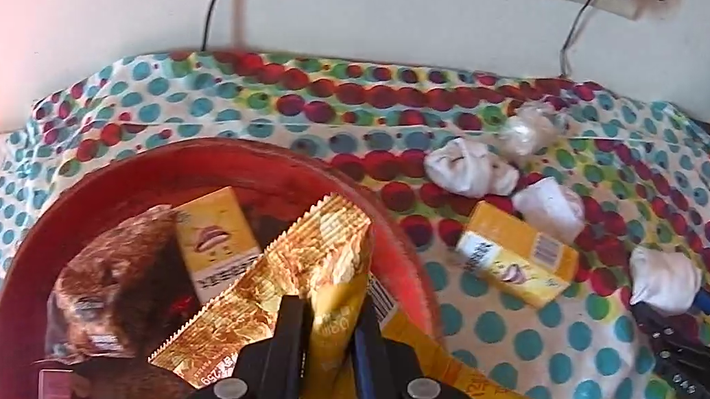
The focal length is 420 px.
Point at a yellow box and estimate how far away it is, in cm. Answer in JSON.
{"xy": [217, 245], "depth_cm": 28.8}
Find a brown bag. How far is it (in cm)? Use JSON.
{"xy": [113, 290], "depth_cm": 23.0}
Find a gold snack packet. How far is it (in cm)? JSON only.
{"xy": [335, 320], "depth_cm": 10.2}
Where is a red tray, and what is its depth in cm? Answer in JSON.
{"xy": [17, 297], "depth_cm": 26.0}
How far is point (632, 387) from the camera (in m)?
0.246
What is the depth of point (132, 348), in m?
0.210
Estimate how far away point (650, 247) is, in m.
0.316
